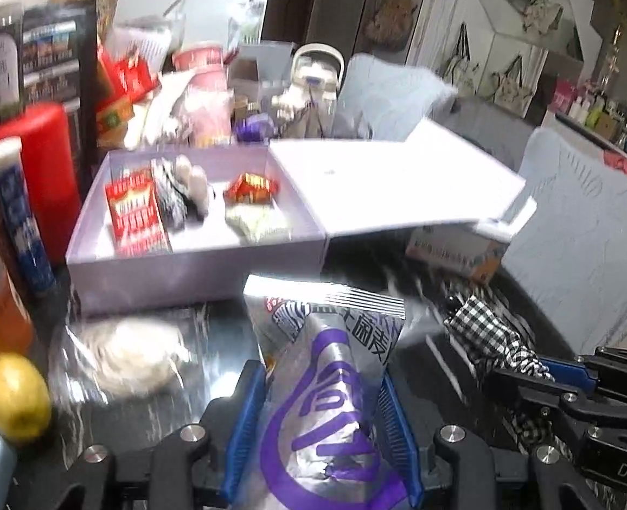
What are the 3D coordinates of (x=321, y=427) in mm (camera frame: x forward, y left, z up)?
(73, -2, -41)

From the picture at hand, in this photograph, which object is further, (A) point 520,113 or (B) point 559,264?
(A) point 520,113

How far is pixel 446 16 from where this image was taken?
1569mm

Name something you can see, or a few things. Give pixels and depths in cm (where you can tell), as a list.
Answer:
- red packet (136, 212): 30.3 cm
- lemon (16, 396)
- box (189, 263): 25.1 cm
- silver pouch (326, 404): 7.8 cm
- cloth (493, 335): 15.2 cm
- small red wrapper (252, 187): 39.7 cm

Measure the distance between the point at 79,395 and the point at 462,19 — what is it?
96.58 inches

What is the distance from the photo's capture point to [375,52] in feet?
7.283

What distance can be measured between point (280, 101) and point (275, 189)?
26.8 centimetres

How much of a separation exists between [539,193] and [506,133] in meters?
1.778

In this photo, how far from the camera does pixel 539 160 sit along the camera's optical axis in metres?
0.576

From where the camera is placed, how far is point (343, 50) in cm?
291.0

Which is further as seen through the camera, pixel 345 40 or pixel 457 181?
pixel 345 40

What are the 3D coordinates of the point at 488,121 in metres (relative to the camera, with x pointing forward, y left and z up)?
(2.068, -1.273, 1.005)

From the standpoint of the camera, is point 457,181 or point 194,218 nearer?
point 194,218

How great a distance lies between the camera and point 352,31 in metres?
2.736

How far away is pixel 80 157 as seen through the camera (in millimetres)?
332

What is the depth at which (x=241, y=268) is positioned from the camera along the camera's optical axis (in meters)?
0.273

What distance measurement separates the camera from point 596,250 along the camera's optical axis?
1.531ft

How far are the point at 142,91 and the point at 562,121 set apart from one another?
1.830m
